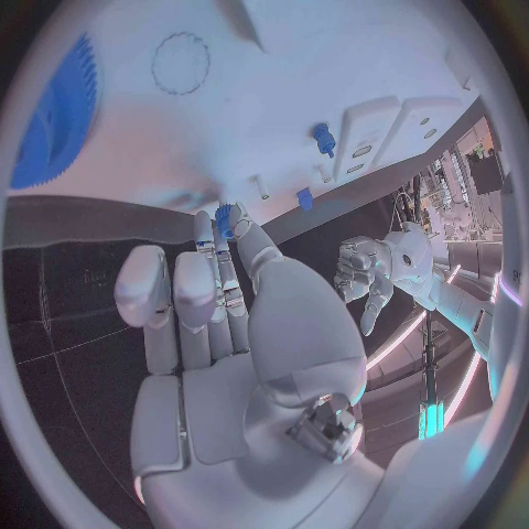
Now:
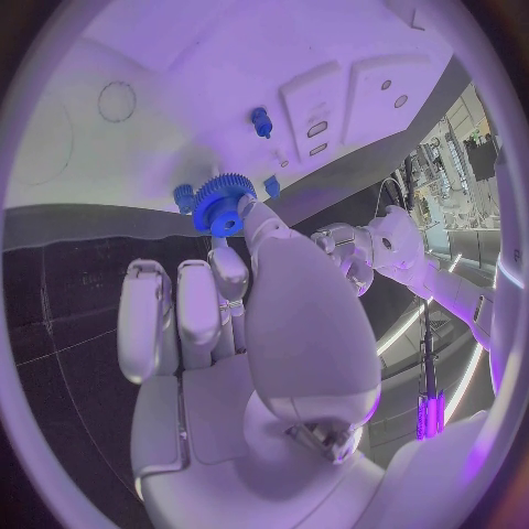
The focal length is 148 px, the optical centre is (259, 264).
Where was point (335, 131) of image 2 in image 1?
[373, 154]
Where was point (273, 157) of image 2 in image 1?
[315, 170]
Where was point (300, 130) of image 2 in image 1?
[349, 150]
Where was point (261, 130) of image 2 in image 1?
[325, 148]
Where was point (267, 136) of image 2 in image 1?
[330, 154]
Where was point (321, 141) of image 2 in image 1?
[360, 162]
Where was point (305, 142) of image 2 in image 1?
[348, 161]
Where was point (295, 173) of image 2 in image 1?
[325, 187]
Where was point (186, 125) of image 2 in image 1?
[251, 124]
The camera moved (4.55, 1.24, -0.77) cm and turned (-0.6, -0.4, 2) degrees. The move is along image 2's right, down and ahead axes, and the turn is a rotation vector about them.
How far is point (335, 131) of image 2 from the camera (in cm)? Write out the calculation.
In image 1: (373, 154)
Lens distortion: too large to triangulate
Depth by eye ≈ 13.6 cm
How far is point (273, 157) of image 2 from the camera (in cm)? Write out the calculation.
In image 1: (315, 170)
Lens distortion: too large to triangulate
Depth by eye ≈ 16.2 cm
